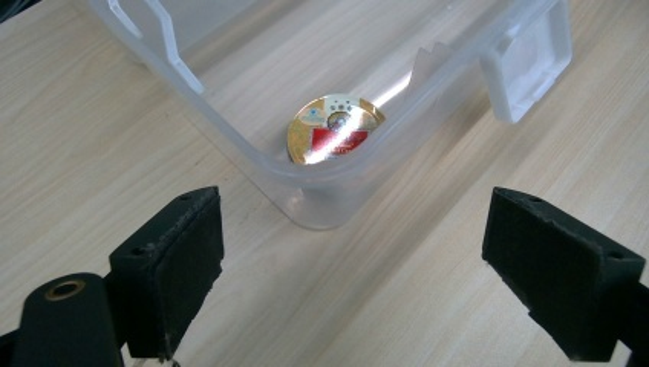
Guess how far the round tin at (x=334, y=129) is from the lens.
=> 22.2 cm.
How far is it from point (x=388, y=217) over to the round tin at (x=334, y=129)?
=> 7.0 cm.
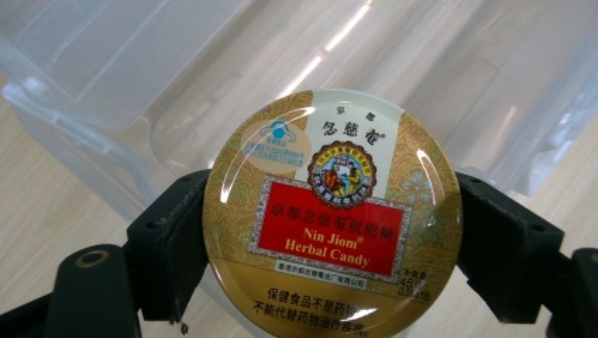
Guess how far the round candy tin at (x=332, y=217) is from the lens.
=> 7.9 cm.
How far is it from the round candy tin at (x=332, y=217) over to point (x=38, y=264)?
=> 23.6 cm.
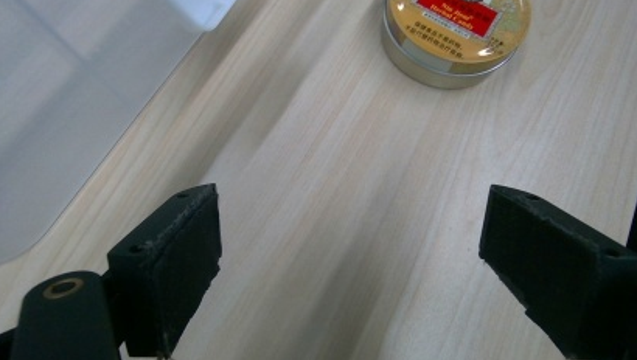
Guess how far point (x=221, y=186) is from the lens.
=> 15.8 cm.
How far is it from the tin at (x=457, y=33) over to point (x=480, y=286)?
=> 11.7 cm.
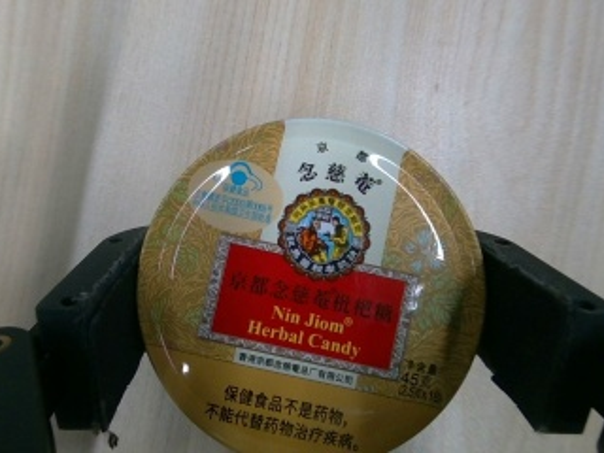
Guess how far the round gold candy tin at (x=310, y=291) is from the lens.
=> 7.8 cm.
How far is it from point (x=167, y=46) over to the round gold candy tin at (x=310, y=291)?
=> 8.5 cm.
